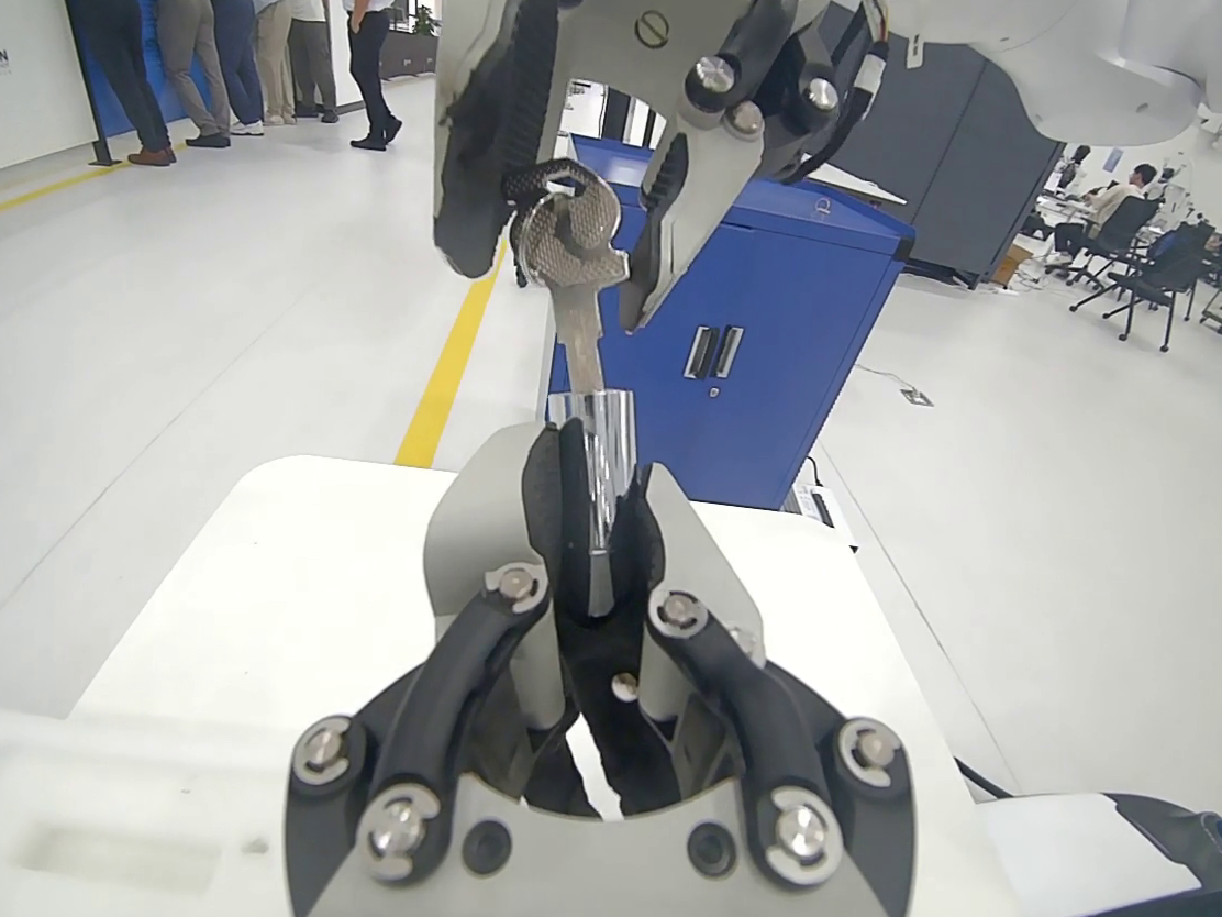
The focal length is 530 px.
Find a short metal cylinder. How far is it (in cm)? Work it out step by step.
Position in the image: (604, 413)
Edge pixels: (590, 392), (605, 614)
Apparent size = √((605 - 590)² + (614 - 392)²) = 223 px
Physical size ≈ 4.7 cm
Distance from the camera = focal length · physical size / apparent size = 530 · 4.7 / 223 = 11.2 cm
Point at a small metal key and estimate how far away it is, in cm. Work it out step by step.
Position in the image: (565, 232)
Edge pixels: (559, 159), (589, 392)
Apparent size = √((589 - 559)² + (392 - 159)²) = 235 px
Physical size ≈ 4.7 cm
Distance from the camera = focal length · physical size / apparent size = 530 · 4.7 / 235 = 10.6 cm
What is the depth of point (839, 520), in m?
1.449
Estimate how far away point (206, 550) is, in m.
0.414
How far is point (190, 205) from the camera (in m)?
2.708
